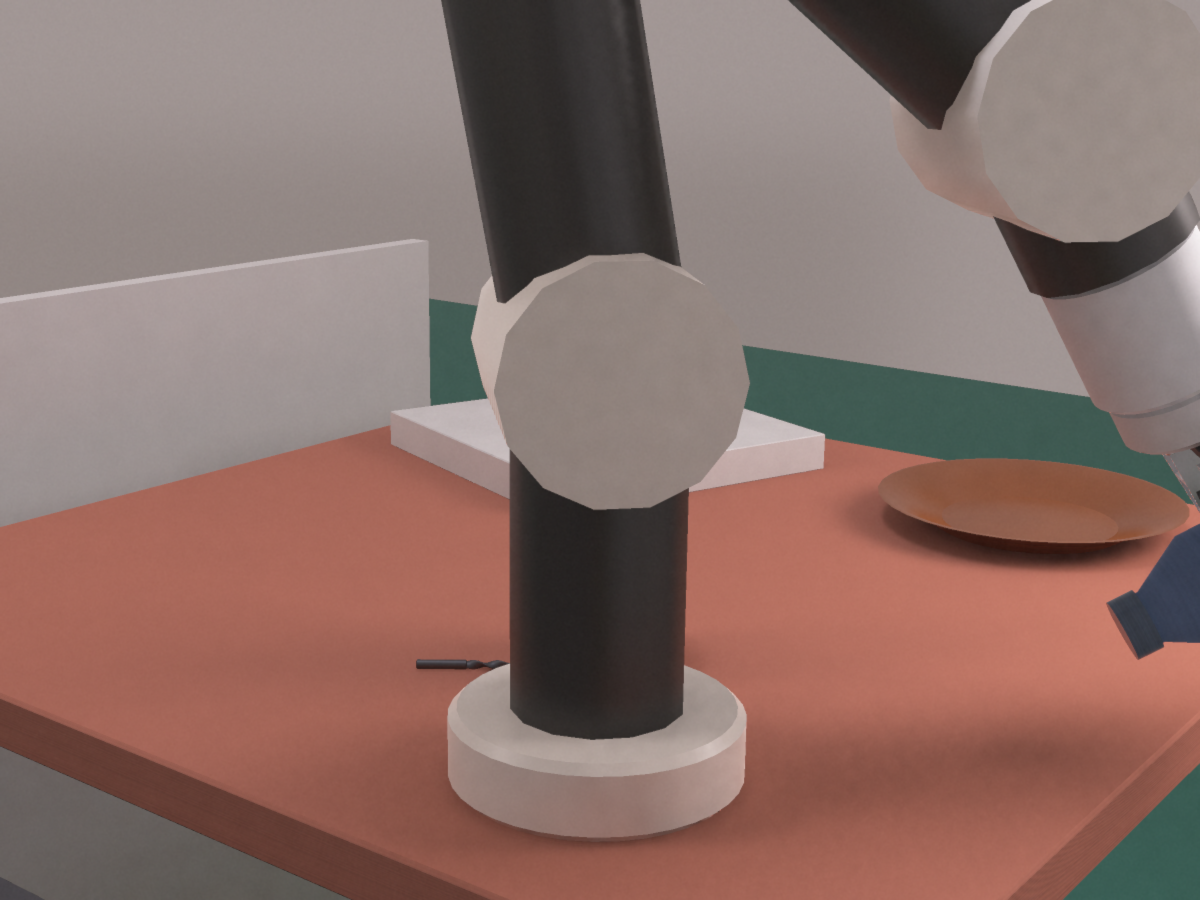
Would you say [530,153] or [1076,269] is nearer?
[530,153]

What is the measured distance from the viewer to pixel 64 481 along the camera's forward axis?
4.364 feet

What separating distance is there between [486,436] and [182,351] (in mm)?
299

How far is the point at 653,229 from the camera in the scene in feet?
2.256

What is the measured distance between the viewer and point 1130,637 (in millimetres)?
793

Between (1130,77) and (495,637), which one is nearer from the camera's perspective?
(1130,77)

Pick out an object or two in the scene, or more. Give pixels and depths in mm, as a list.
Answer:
- plate (1033, 504): 1192 mm

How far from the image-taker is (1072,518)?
116.0 cm

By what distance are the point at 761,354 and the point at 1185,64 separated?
17.835ft

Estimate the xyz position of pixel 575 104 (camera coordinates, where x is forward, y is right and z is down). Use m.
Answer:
(0.660, -0.009, -0.132)

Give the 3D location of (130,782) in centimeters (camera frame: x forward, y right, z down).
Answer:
(80.2, -21.8, 15.4)

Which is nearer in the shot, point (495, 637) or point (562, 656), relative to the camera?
point (562, 656)

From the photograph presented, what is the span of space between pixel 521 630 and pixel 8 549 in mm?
480

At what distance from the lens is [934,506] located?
1.175 m

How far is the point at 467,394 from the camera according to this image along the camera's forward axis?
17.788ft

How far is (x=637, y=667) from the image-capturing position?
2.375 feet

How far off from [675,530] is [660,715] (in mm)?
81

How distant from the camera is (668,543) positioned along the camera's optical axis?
28.32 inches
